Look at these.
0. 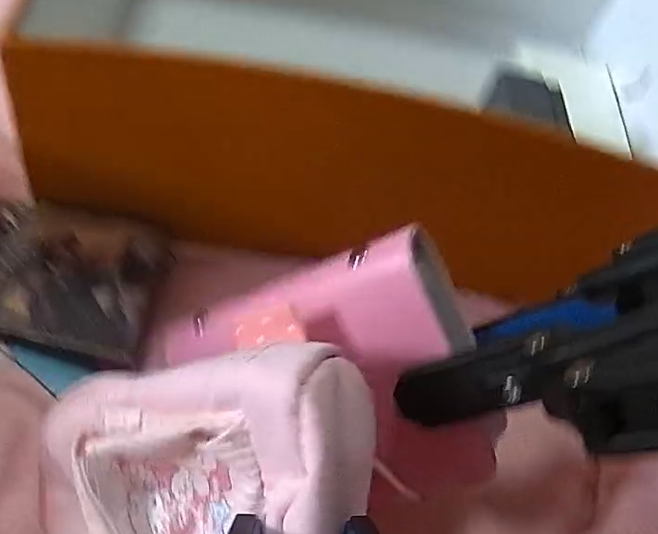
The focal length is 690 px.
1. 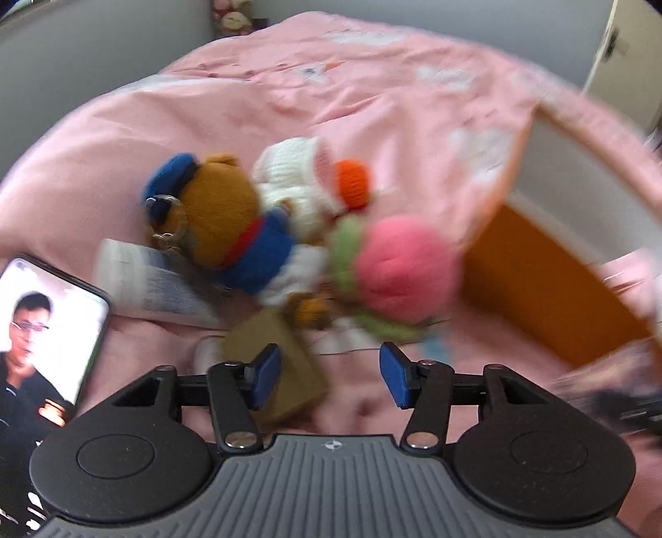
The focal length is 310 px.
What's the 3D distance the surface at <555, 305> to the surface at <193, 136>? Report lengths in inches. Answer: 13.6 inches.
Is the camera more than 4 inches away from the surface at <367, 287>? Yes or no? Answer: Yes.
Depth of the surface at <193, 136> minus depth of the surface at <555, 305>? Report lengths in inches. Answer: 2.4 inches.
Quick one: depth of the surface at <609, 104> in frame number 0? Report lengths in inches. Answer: 14.8 inches.
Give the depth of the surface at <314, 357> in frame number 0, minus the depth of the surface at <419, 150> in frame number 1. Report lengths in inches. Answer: -7.5 inches.
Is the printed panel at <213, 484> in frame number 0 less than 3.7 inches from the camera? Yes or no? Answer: No.
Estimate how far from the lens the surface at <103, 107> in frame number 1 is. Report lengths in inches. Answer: 8.2 inches.
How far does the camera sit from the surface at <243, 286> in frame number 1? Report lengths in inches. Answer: 7.3 inches.
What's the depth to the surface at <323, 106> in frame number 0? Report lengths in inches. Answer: 8.8 inches.
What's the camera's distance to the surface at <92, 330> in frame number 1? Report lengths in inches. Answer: 4.4 inches.
